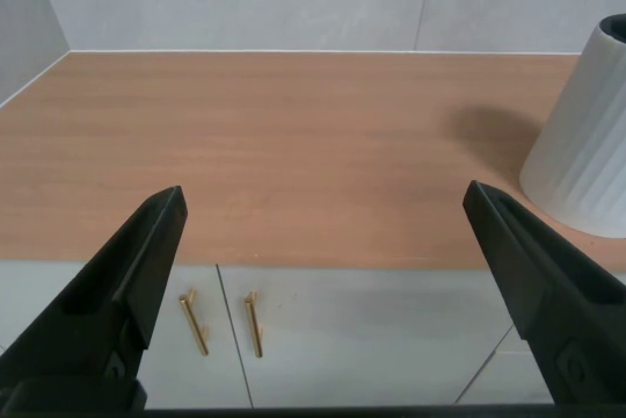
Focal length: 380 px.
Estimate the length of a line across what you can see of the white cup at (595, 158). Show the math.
Actual span: about 20.8 cm
Endpoints: (595, 28), (595, 235)
Apparent span = 235 - 28 = 207 px
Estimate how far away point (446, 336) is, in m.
0.522
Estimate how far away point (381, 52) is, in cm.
78.7
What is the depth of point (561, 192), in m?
0.399
